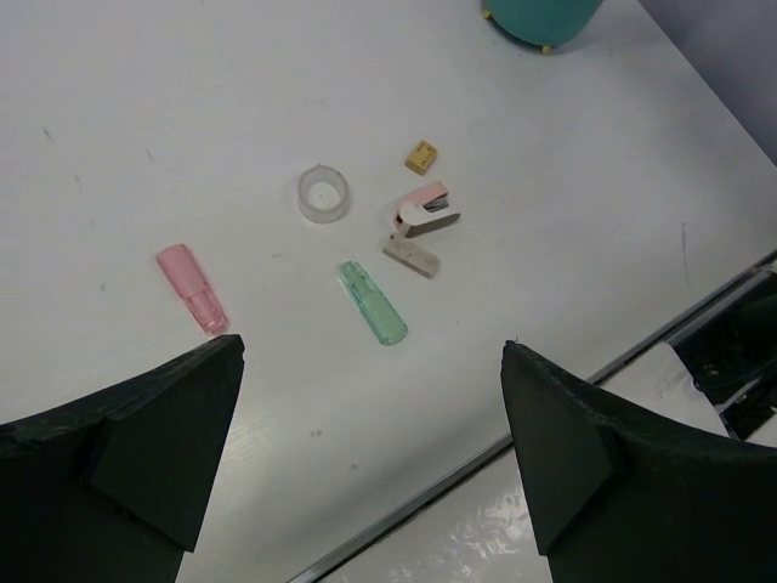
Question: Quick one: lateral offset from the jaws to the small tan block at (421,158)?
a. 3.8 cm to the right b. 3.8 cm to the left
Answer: a. 3.8 cm to the right

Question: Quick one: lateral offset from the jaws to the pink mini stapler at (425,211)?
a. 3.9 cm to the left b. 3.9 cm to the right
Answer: b. 3.9 cm to the right

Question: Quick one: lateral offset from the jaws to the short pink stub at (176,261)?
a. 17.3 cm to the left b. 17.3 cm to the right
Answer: a. 17.3 cm to the left

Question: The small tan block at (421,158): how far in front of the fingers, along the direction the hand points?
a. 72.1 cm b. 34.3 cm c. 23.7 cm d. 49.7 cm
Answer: b. 34.3 cm

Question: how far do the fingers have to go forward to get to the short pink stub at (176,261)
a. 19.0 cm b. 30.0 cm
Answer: a. 19.0 cm

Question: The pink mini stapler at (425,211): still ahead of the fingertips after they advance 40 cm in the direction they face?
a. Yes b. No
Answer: b. No

